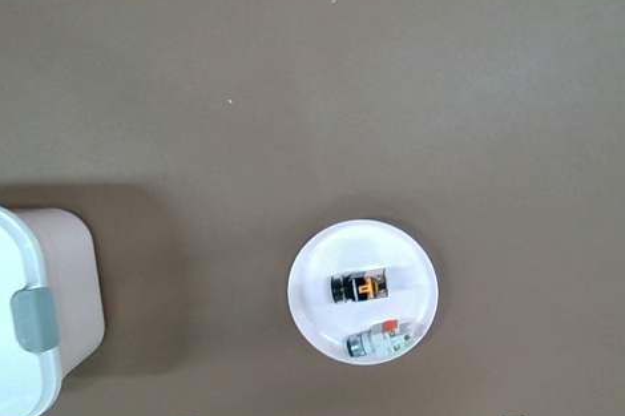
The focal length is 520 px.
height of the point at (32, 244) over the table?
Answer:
It's 5.7 in up.
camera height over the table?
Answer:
The camera is at 24.5 in.
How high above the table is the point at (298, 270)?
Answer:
Its height is 0.6 in.
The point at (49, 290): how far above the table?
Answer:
It's 5.6 in up.
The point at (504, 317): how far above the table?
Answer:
Its height is 0.0 in.
